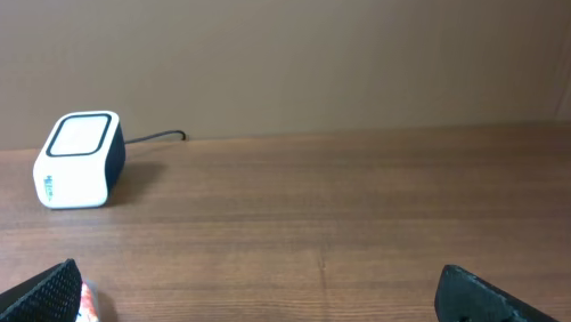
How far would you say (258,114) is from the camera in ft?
2.048

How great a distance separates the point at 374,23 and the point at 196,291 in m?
0.458

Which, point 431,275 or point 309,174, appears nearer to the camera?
point 431,275

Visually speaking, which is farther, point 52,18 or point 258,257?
point 52,18

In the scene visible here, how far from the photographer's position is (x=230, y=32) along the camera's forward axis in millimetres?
556

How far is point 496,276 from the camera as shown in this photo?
1.155ft

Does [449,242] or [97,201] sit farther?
[97,201]

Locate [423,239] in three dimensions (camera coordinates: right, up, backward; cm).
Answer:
(14.2, -8.1, -39.9)

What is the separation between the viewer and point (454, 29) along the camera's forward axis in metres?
0.582

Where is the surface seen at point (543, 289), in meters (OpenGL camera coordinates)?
(0.222, -0.110, -0.339)

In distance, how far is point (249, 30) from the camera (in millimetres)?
557

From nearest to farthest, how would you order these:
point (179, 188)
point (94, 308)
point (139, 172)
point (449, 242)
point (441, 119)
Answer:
point (94, 308)
point (449, 242)
point (179, 188)
point (139, 172)
point (441, 119)

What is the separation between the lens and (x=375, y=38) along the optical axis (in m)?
0.579

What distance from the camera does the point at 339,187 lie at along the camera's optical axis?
0.489 metres

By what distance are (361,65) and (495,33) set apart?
210 millimetres

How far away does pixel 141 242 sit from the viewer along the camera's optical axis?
39.6cm

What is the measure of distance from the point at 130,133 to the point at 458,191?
1.683 ft

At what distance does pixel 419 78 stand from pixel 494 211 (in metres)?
0.262

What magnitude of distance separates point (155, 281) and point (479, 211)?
0.360 m

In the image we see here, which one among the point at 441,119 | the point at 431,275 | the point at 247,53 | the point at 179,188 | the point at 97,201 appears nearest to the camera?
the point at 431,275

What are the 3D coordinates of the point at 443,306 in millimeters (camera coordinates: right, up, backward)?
(39, -36, -96)

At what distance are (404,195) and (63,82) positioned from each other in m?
0.545

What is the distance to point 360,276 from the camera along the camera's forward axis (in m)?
0.351
